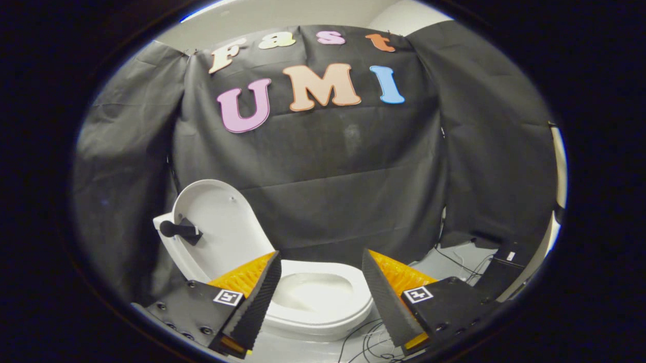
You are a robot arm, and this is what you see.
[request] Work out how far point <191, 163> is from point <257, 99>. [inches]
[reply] 20.9
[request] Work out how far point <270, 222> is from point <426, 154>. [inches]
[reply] 35.8
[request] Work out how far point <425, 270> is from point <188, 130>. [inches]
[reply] 62.0
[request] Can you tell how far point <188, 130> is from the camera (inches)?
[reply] 27.7
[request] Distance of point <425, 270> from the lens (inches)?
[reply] 25.3
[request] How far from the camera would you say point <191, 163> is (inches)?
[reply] 28.3
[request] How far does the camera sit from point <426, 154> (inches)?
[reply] 31.2
